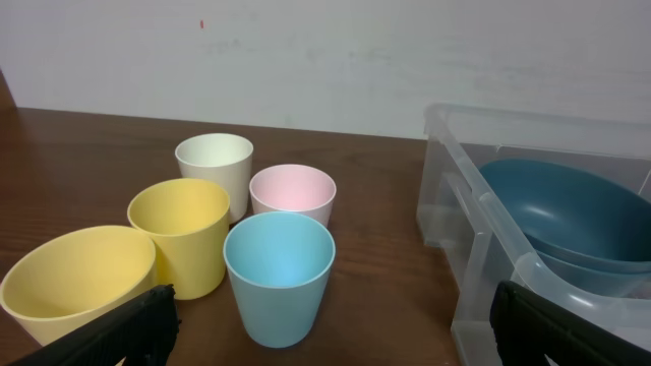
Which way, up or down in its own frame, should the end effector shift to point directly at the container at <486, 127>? Down
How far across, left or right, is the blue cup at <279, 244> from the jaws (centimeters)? 4.1 cm left
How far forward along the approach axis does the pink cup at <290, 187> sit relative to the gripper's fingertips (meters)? 0.258 m
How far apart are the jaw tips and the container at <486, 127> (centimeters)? 33.5 cm
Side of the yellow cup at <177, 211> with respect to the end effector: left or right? Left
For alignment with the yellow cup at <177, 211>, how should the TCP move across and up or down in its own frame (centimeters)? 14.3 cm left, 9.0 cm down
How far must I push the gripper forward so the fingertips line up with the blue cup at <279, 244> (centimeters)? 15.6 cm
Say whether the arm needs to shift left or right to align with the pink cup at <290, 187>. Left
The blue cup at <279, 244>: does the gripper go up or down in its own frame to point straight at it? Down
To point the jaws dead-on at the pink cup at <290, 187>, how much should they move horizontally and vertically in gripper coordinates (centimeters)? 4.2 cm left, 9.4 cm down
